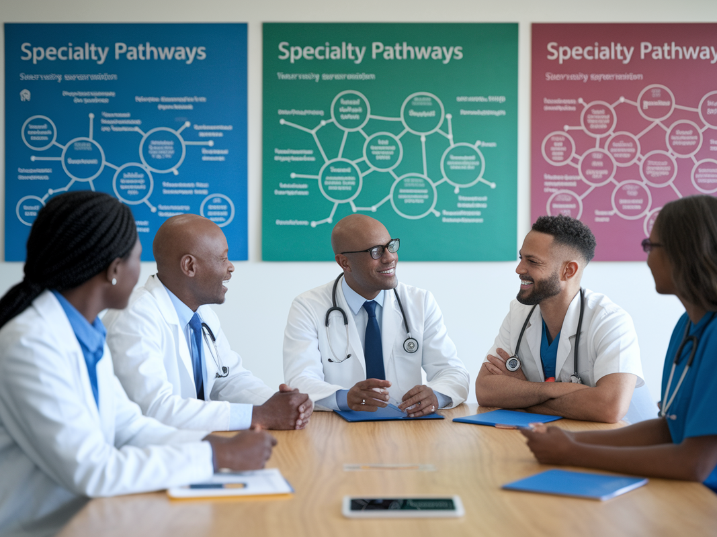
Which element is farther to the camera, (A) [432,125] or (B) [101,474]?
(A) [432,125]

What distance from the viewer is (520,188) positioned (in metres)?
3.85

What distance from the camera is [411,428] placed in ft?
6.82

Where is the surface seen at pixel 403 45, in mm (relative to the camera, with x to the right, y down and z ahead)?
(269, -1331, 3832)

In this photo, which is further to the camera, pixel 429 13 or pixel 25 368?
pixel 429 13

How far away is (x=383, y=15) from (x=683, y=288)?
280 cm

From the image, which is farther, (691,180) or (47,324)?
(691,180)

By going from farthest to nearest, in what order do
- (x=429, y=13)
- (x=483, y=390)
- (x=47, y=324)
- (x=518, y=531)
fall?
(x=429, y=13) > (x=483, y=390) > (x=47, y=324) > (x=518, y=531)

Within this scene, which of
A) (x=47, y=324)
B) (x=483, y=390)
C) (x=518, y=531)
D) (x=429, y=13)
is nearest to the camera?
(x=518, y=531)

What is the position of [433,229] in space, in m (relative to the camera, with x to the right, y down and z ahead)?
(0.45, -0.24, 3.85)

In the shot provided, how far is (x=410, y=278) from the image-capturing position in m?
3.86

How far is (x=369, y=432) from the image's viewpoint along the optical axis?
2017 mm

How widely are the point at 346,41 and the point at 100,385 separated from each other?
2.85 m

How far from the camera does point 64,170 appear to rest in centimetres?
389

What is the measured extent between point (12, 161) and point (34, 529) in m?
3.05

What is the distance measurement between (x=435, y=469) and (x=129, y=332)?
1.14 meters

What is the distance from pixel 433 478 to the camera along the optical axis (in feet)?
4.98

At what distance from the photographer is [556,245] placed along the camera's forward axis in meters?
2.70

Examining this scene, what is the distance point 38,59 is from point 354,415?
304cm

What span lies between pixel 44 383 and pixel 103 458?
0.64ft

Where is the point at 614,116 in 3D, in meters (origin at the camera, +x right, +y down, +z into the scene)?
(1.54, -0.92, 3.83)

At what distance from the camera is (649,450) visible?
4.88ft

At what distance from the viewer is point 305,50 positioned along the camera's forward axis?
12.6 ft
